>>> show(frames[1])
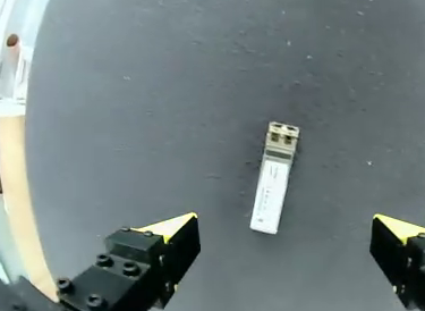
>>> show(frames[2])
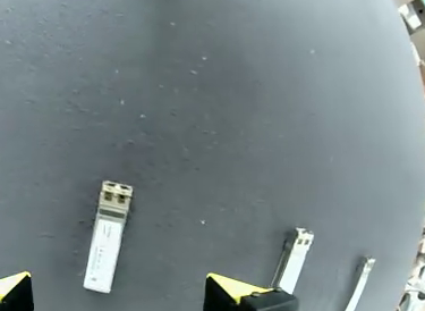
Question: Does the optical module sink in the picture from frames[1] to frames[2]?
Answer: yes

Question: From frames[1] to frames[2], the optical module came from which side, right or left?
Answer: right

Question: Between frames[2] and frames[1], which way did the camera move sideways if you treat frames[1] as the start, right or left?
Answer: right

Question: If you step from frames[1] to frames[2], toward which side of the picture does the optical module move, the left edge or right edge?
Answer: left edge

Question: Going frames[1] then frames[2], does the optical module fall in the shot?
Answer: yes

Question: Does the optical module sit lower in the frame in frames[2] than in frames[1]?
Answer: yes

